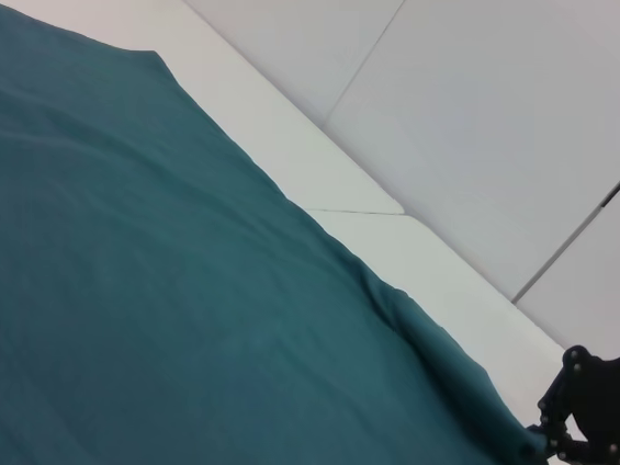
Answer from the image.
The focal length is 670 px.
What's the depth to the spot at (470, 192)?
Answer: 87.2cm
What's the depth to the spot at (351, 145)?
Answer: 97.7cm
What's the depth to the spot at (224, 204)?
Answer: 58.0cm
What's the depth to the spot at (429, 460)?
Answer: 43.7cm
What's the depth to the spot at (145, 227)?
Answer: 47.3cm
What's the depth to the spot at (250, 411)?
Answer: 37.3cm
